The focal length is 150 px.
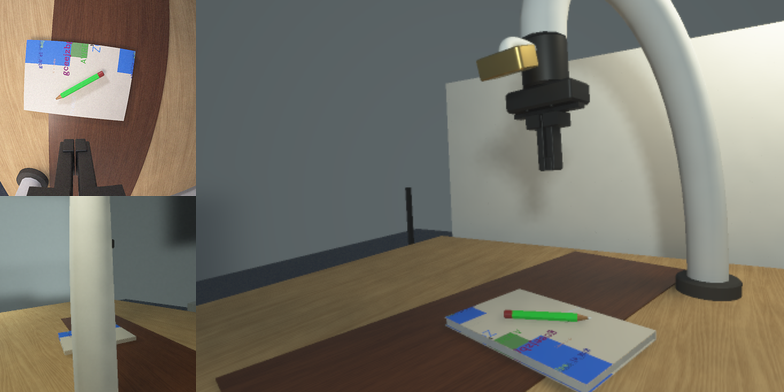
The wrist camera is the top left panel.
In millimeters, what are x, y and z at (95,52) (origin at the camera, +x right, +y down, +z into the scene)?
(-4, -86, 278)

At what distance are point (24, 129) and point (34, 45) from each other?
0.191 meters

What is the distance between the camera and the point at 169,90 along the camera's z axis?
329 mm

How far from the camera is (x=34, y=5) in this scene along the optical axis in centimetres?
25.1

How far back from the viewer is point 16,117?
30.8cm

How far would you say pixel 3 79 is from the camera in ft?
0.926

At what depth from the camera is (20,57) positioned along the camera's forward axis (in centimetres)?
27.6

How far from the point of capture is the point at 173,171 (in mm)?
403

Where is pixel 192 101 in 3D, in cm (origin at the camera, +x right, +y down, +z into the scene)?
(24.3, 0.8, 34.4)

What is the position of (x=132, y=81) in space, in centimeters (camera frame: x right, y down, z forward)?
(7.3, -3.5, 31.1)

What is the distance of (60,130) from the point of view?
12.74 inches

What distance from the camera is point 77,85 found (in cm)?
28.2

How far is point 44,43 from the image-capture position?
10.34 inches

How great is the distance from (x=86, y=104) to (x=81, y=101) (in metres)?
0.013
